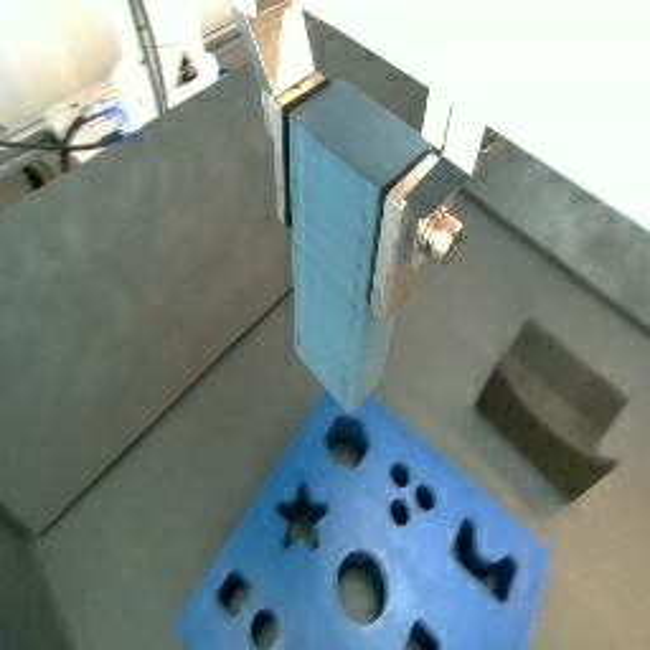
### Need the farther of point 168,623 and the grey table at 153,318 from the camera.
The grey table at 153,318.

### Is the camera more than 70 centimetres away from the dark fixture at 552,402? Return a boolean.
False

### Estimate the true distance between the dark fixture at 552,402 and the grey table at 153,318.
About 45.0 centimetres.

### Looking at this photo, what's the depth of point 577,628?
About 35.3 centimetres.

